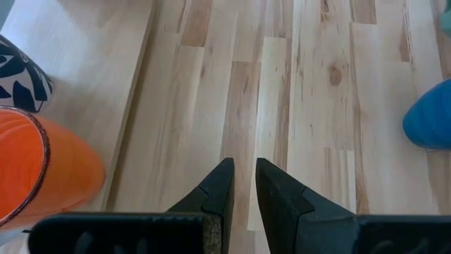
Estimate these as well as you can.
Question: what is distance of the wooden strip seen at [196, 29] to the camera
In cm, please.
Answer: approximately 35.7 cm

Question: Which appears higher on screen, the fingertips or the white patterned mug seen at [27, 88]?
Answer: the white patterned mug seen at [27, 88]

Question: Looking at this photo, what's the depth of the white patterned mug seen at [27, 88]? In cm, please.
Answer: approximately 24.6 cm

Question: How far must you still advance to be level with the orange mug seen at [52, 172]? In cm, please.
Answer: approximately 4.1 cm

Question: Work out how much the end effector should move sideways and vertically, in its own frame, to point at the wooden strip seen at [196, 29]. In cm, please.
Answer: left: 6.0 cm, up: 8.1 cm

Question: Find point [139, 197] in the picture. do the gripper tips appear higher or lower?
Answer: higher

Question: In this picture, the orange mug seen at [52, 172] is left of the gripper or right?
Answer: left

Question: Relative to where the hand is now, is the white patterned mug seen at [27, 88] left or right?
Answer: left

